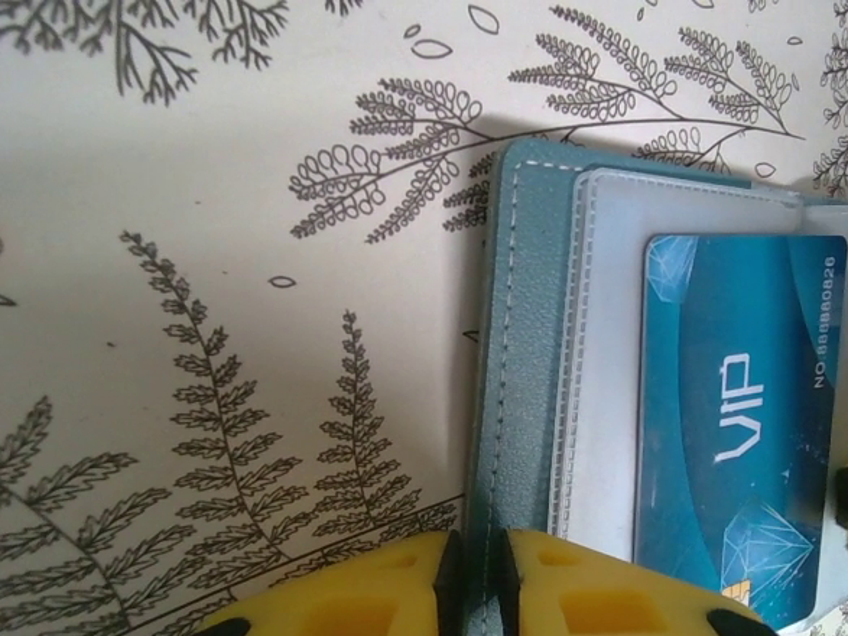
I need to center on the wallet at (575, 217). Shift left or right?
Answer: Right
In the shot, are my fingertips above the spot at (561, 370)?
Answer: No
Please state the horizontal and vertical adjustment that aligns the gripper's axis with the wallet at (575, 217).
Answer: Right 1.5 centimetres / up 5.2 centimetres
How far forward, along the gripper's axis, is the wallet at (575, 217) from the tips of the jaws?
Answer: 1.9 centimetres
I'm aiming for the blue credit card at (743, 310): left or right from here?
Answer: Right
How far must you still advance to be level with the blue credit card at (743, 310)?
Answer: 2.8 centimetres
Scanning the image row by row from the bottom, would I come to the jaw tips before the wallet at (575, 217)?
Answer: Yes
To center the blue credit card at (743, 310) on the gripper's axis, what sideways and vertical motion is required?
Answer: Right 4.9 centimetres / up 3.3 centimetres
